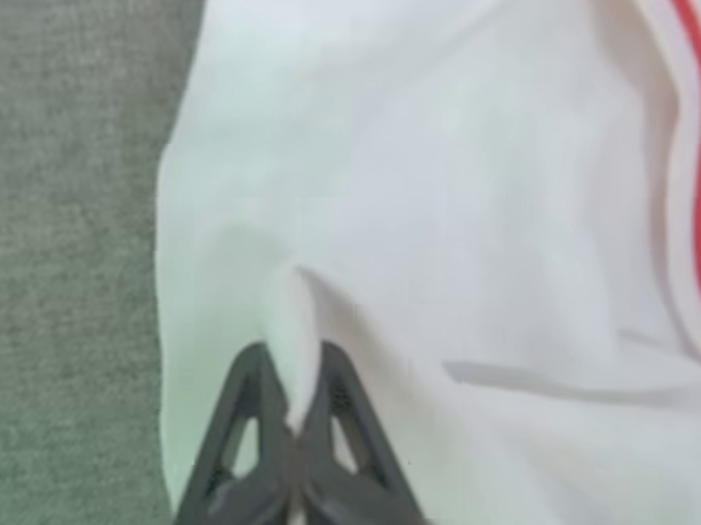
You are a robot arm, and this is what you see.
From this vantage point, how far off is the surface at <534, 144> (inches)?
Around 4 in
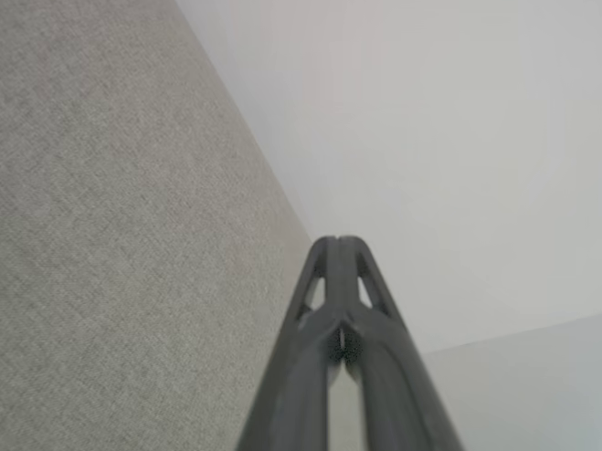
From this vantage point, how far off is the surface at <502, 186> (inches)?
Around 25 in
